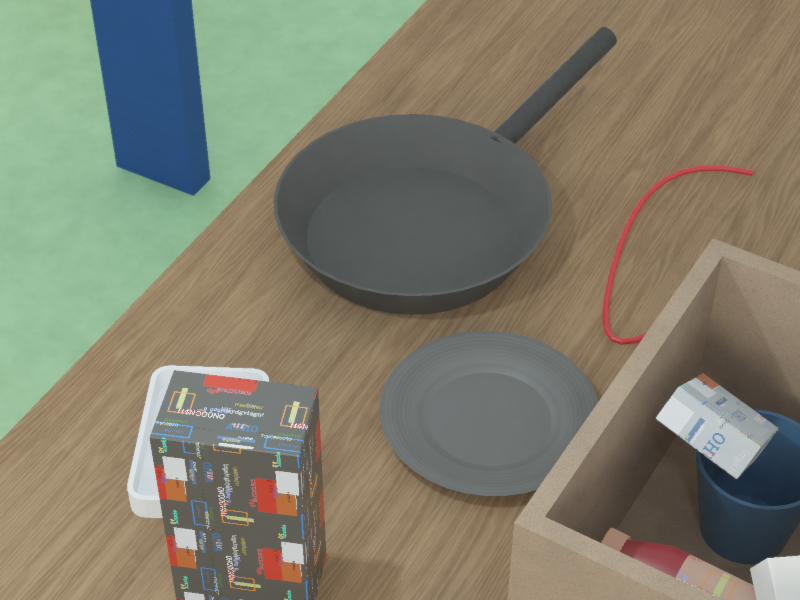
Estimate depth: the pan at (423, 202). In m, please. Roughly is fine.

1.4 m

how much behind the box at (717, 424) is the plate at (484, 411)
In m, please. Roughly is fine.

0.2 m

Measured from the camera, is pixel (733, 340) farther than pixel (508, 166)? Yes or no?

No

